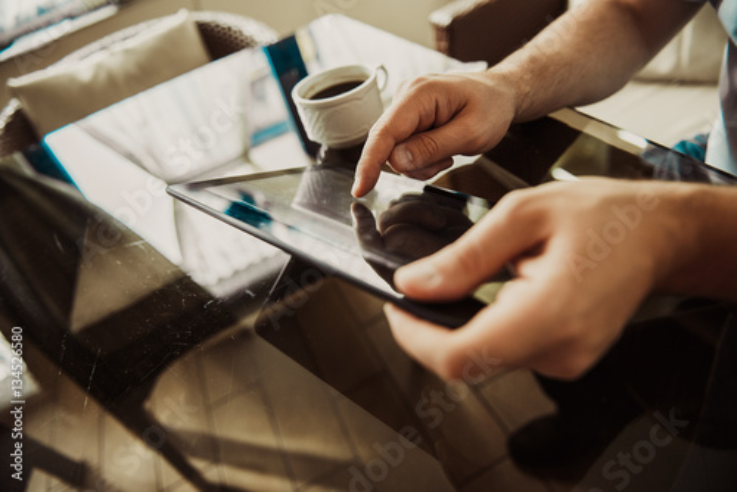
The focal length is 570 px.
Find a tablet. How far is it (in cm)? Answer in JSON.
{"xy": [347, 224], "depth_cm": 38.1}
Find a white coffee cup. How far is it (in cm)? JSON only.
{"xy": [341, 103], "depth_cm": 46.9}
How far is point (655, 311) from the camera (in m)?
0.342
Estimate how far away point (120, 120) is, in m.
0.643
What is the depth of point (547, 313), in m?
0.271
